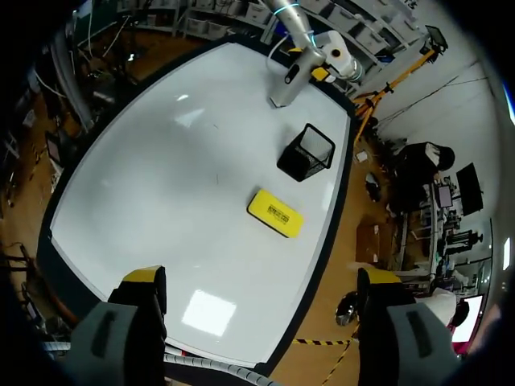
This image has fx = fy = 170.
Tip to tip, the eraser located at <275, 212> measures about 11.2 cm.
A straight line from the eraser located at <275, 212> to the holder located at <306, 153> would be 12.4 cm long.
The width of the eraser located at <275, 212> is 5.3 cm.
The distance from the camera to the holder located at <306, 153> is 29.7 cm.
